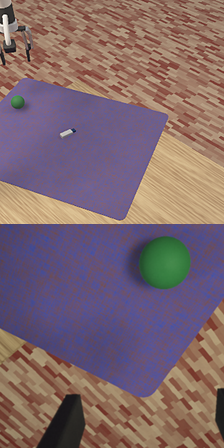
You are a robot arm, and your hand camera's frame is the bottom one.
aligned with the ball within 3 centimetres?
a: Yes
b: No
b
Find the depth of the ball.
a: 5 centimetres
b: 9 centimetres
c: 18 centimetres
c
